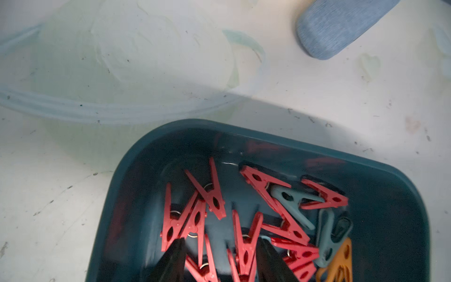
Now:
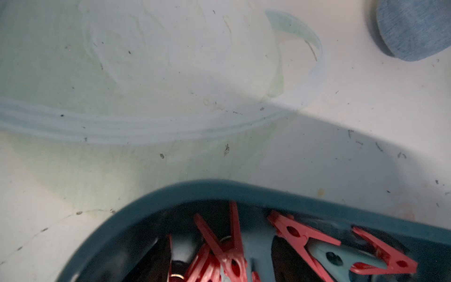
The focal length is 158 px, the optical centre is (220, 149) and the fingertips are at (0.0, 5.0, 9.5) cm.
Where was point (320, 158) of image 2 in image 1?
[270, 128]
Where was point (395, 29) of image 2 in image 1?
[308, 39]
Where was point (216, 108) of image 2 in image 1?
[192, 96]
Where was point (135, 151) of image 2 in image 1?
[135, 128]
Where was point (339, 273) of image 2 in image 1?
[291, 206]
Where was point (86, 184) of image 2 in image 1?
[100, 153]
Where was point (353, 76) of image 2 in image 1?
[288, 71]
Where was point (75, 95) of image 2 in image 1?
[90, 91]
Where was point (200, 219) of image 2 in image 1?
[189, 172]
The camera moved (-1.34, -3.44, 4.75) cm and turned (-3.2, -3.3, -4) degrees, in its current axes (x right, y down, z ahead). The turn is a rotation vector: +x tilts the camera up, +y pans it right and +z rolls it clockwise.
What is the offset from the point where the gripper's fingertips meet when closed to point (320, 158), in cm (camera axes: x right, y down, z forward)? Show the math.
Same point in image 1: (270, 128)
Lens distortion: small
With the camera's turn undone = (270, 128) rotated by (3.2, 3.3, 4) degrees = (282, 122)
Parallax in x = 282 - 320 = -38 px
Pixels from centre = 282 - 220 = 62 px
Depth = (focal length * move right - pixels from centre * move ahead) / parallax = (158 * (-1.34) - 62 * 4.75) / (-38) = (-211.72 - 294.5) / (-38) = -506.22 / (-38) = 13.3 cm
Right of the camera: about 8.4 cm
Down from the camera: about 0.6 cm
Offset = (right, down, depth) - fingertips = (8.4, 0.6, 13.3) - (0.0, 5.0, 9.5) = (8.4, -4.4, 3.8) cm
Would the fingertips close on that exact spot? no
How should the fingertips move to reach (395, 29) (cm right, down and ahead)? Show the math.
Same point in image 1: (308, 39)
Lens distortion: small
With the camera's turn undone = (308, 39) rotated by (3.2, 3.3, 4) degrees = (333, 28)
Parallax in x = 333 - 395 = -62 px
Pixels from centre = 333 - 220 = 113 px
Depth = (focal length * move right - pixels from centre * move ahead) / parallax = (158 * (-1.34) - 113 * 4.75) / (-62) = (-211.72 - 536.75) / (-62) = -748.47 / (-62) = 12.1 cm
Right of the camera: about 13.3 cm
Down from the camera: about -8.6 cm
Offset = (right, down, depth) - fingertips = (13.3, -8.6, 12.1) - (0.0, 5.0, 9.5) = (13.3, -13.6, 2.6) cm
Would the fingertips close on that exact spot? no
